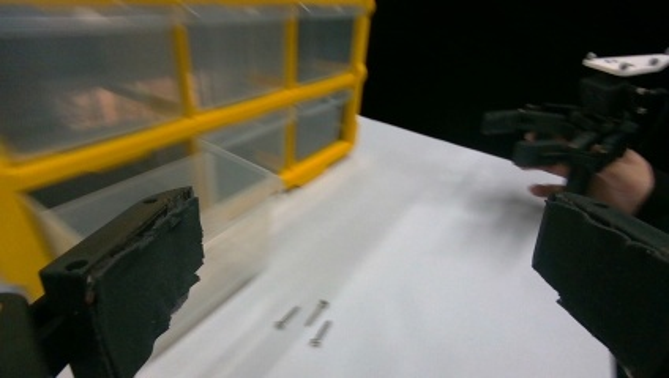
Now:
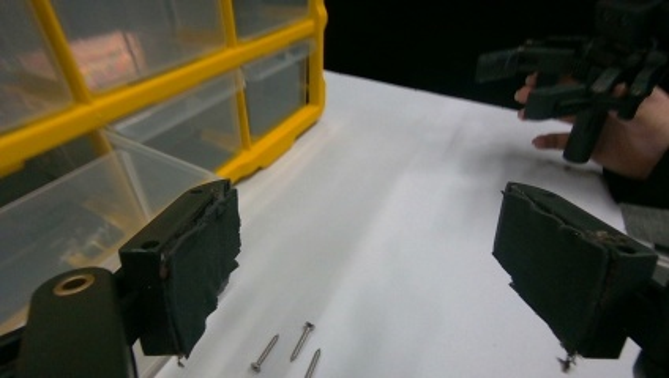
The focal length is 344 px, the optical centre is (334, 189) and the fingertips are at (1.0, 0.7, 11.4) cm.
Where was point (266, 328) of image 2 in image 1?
[288, 302]
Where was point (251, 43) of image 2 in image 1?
[303, 86]
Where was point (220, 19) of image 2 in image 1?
[283, 67]
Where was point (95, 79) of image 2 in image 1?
[195, 102]
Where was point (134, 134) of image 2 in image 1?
[215, 143]
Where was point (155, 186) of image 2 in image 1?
[227, 181]
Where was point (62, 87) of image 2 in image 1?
[176, 104]
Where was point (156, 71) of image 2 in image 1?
[234, 101]
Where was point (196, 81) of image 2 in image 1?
[261, 110]
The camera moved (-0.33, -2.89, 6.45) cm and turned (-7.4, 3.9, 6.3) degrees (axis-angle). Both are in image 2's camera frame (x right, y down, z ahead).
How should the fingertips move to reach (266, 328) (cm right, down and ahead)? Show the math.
Match in image 1: (288, 302)
Lens distortion: small
Without the rotation = (288, 302) rotated by (7.4, -3.9, -6.3) degrees = (276, 261)
Parallax in y = 261 - 328 = -67 px
Pixels from centre = 261 - 189 = 72 px
Depth = (focal length * move down - pixels from centre * move ahead) / parallax = (344 * (-2.89) - 72 * 6.45) / (-67) = (-994.16 - 464.4) / (-67) = -1458.56 / (-67) = 21.8 cm
Right of the camera = (x - centre x) * depth / focal length = (266 - 334) * 21.8 / 344 = -4.3 cm
Down from the camera = (y - centre y) * depth / focal length = (328 - 189) * 21.8 / 344 = 8.8 cm
From the fingertips = (right, down, depth) - fingertips = (-4.3, 8.8, 21.8) - (1.0, 0.7, 11.4) = (-5.3, 8.1, 10.4) cm
Between the fingers? no
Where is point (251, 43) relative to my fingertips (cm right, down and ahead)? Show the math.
Match in image 1: (303, 86)
Lens distortion: small
Without the rotation = (303, 86) rotated by (7.4, -3.9, -6.3) degrees = (263, 40)
Parallax in x = 263 - 251 = 12 px
Pixels from centre = 263 - 334 = -71 px
Depth = (focal length * move right - pixels from centre * move ahead) / parallax = (344 * (-0.33) - (-71) * 6.45) / 12 = (-113.52 - (-457.95)) / 12 = 344.43 / 12 = 28.7 cm
Right of the camera = (x - centre x) * depth / focal length = (251 - 334) * 28.7 / 344 = -6.9 cm
Down from the camera = (y - centre y) * depth / focal length = (43 - 189) * 28.7 / 344 = -12.2 cm
From the fingertips = (right, down, depth) - fingertips = (-6.9, -12.2, 28.7) - (1.0, 0.7, 11.4) = (-7.9, -12.9, 17.3) cm
Between the fingers? no
